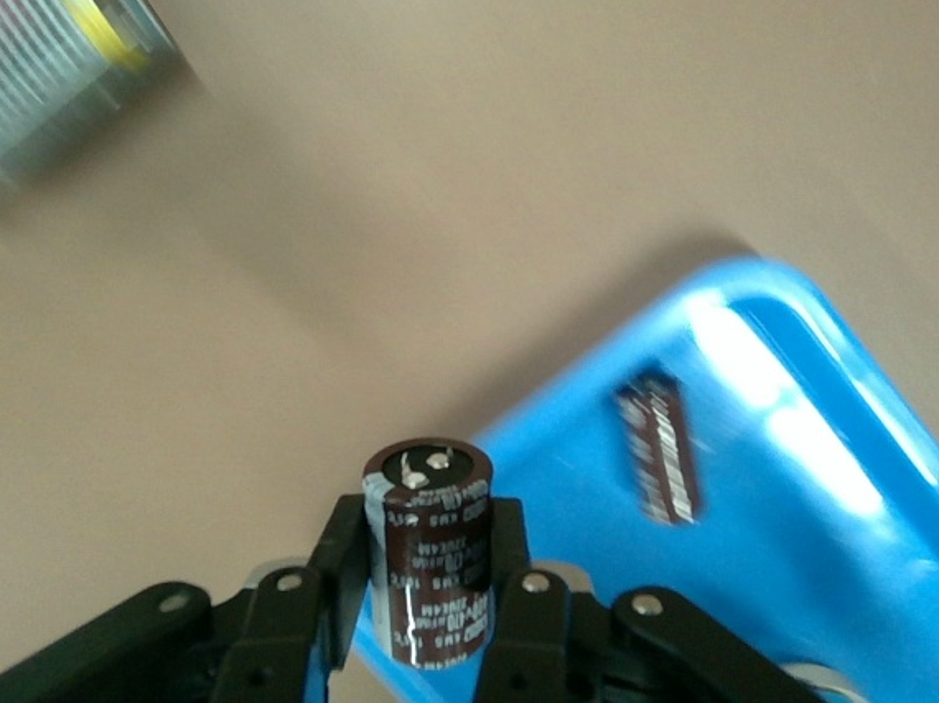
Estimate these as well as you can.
How long is the brown electrolytic capacitor @ (651, 402) at its longest point?
=> ~65 millimeters
What's the minimum gripper opening that fits around the brown electrolytic capacitor @ (651, 402)?
=> ~25 millimeters
If I'm looking through this camera, how far away is the brown electrolytic capacitor @ (651, 402)?
=> ~269 millimeters
